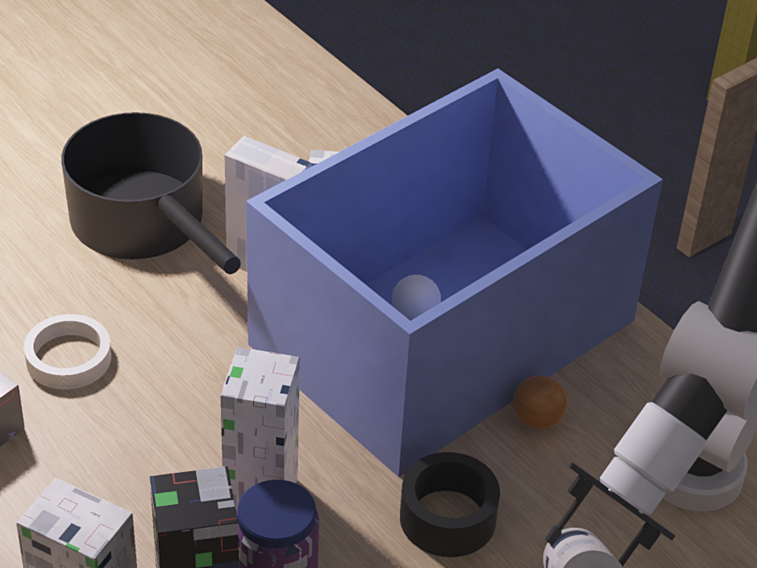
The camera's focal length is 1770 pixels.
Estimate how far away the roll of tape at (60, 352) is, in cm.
197.8
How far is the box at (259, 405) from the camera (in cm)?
189.1
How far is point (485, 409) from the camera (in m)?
1.966
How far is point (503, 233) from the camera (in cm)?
220.4
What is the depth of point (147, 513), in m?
1.864
